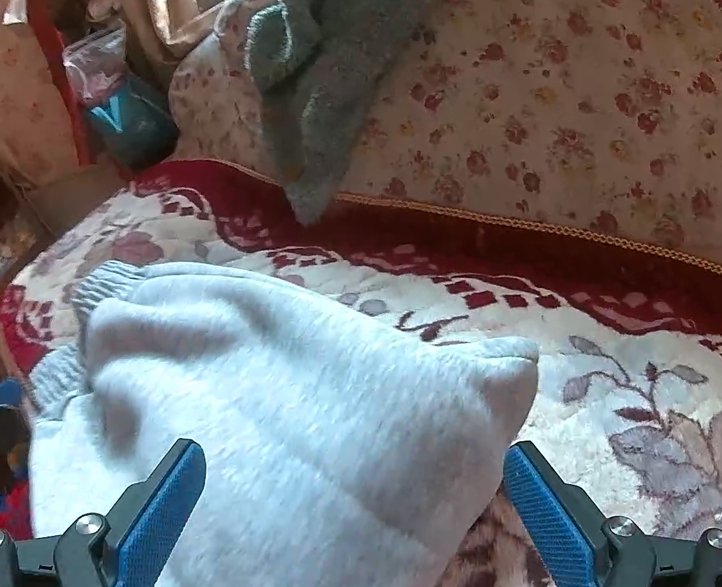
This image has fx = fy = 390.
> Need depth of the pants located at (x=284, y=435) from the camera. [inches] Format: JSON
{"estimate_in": 5.3}
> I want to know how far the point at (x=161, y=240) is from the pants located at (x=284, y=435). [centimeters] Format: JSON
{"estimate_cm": 51.7}
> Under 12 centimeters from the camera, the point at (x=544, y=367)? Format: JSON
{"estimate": false}
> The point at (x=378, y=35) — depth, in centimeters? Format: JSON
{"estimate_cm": 42.1}
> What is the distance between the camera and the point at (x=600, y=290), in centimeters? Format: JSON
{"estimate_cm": 31.6}
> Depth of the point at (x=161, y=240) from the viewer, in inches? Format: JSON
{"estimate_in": 21.5}
